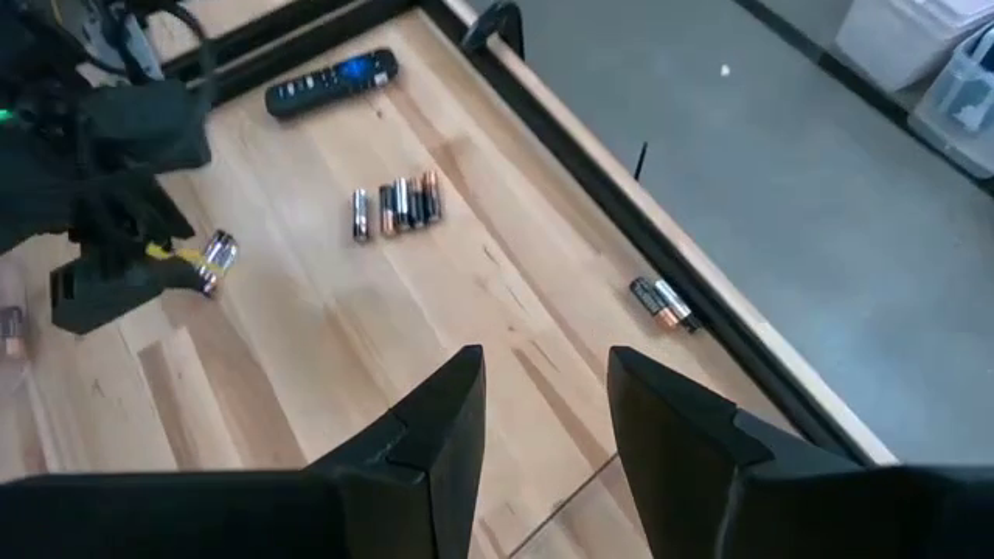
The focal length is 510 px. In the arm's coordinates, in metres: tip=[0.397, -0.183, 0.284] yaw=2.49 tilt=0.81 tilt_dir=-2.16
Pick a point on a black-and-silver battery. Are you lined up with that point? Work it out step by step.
Black-and-silver battery: pixel (361, 199)
Going straight down, the gripper lands at: (550, 477)
Gap right in the image ≈ -0.166 m
Gap up in the image ≈ 0.238 m
Image right, in the arm's axes = (cos(yaw), sin(yaw)) = (cos(2.49), sin(2.49)) = (-0.795, 0.606)
Image up, in the arm's axes = (-sin(yaw), cos(yaw)) = (-0.606, -0.795)
Move = gap right × image right + gap up × image up = -0.166 × (-0.795, 0.606) + 0.238 × (-0.606, -0.795) = (-0.012, -0.290) m
New position = tip + move = (0.397, -0.183) + (-0.012, -0.290) = (0.385, -0.473) m
Distance to move = √((-0.012)² + (-0.290)²) = 0.290 m
Lined up (within 0.02 m)? 0.290 ≥ 0.02, so no
